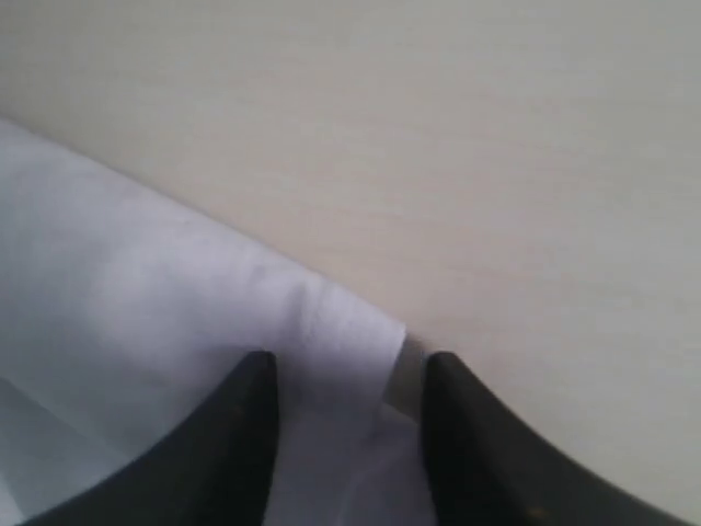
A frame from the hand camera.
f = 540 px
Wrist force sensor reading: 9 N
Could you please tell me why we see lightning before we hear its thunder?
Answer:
Light travels much faster through air than sound does.
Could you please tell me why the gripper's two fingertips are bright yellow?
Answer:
The gripper's two fingertips are actually black, not yellow.
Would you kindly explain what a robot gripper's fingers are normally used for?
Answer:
They are normally used for grasping and holding objects.
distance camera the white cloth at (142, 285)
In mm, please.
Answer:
131
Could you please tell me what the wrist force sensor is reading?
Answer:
9 N
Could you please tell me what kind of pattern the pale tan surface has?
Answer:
Faint, streaky grain lines
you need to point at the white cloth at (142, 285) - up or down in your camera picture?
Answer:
up
